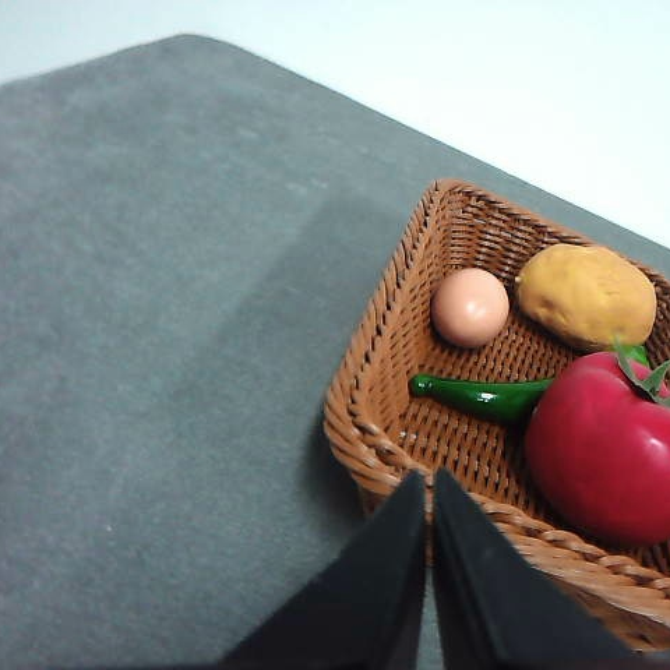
Tell me the width of the orange-yellow fruit at (586,293) in the real world. In centimetres, please. A rough figure will do. Return JSON.
Answer: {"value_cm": 9}
please estimate depth for the glossy red tomato at (621,452)
In centimetres, please. A rough figure will do. Return JSON.
Answer: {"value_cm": 25}
For the small pale pink fruit at (471,306), is its width over 8 centimeters? Return JSON.
Answer: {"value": false}
What distance separates the green pepper at (480,397) from the camera? In centimetres, please. A rough figure will do. Return JSON.
Answer: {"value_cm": 31}
